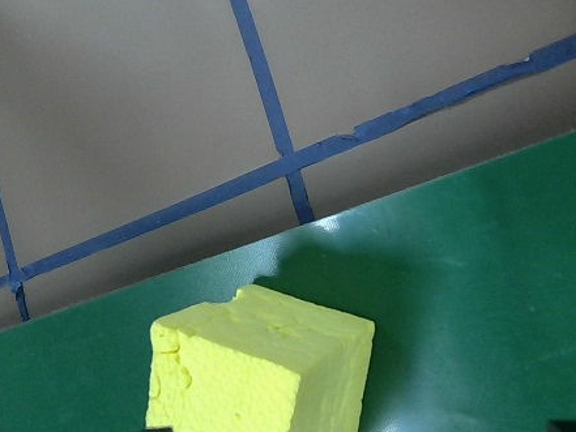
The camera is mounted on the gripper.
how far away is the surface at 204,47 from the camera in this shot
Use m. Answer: roughly 0.354 metres
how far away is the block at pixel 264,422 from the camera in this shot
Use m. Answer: roughly 0.203 metres
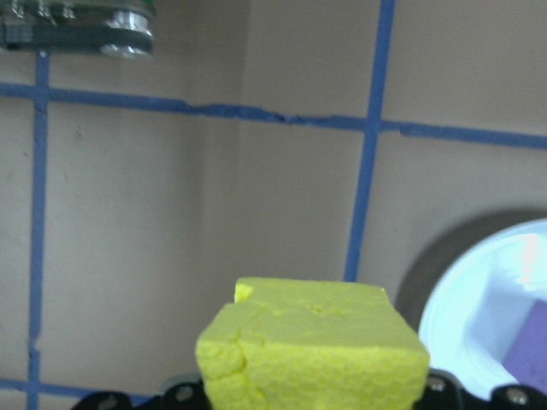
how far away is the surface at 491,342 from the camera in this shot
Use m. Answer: roughly 0.331 metres
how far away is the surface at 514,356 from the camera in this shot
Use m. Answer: roughly 0.331 metres
